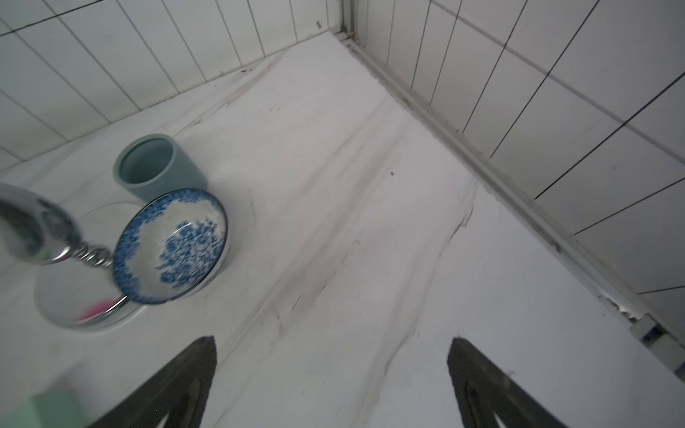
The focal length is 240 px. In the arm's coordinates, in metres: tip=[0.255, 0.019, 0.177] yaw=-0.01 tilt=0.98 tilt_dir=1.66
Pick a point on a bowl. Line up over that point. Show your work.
Bowl: pixel (172, 245)
Where the gripper would land: (361, 355)
Offset right in the picture: about -0.230 m
Offset up in the picture: about 0.110 m
Picture right, in the arm's axes = (cos(yaw), sin(yaw)) = (cos(-0.01), sin(-0.01)) = (1.000, -0.010)
Picture up, in the arm's axes = (-sin(yaw), cos(yaw)) = (0.010, 1.000)
Move = offset right * picture right + offset up * picture up = -0.230 * (1.000, -0.010) + 0.110 * (0.010, 1.000) = (-0.229, 0.112) m
Target = tip + move = (0.255, 0.019) + (-0.229, 0.112) = (0.026, 0.131) m
Distance to move = sqrt((-0.229)^2 + 0.112^2) = 0.255 m
Lined up to begin with (within 0.02 m)? 0.255 >= 0.02, so no
